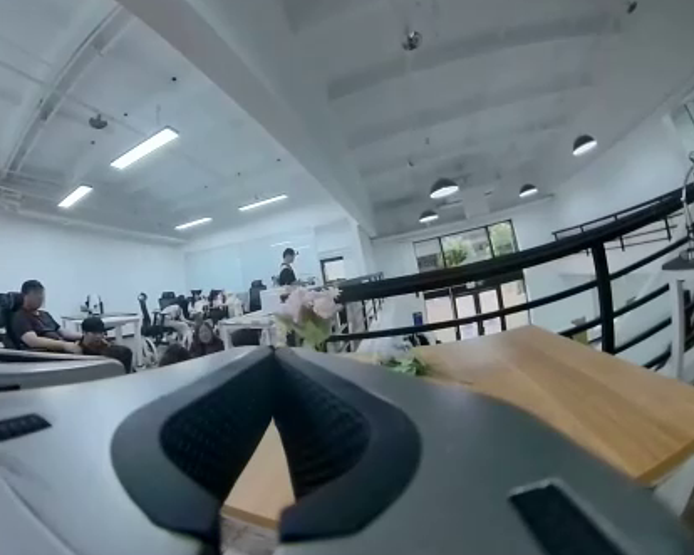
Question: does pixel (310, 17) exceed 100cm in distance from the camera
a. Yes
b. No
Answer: a

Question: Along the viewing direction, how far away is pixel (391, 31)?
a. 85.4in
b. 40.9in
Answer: a

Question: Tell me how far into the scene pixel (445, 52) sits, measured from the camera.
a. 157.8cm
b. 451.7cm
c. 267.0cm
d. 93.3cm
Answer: c

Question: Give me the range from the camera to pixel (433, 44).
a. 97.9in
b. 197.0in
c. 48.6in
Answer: a

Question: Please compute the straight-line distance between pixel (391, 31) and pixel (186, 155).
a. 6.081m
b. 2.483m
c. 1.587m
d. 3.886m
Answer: d

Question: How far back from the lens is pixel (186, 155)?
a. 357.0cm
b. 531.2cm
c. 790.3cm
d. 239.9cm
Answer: a

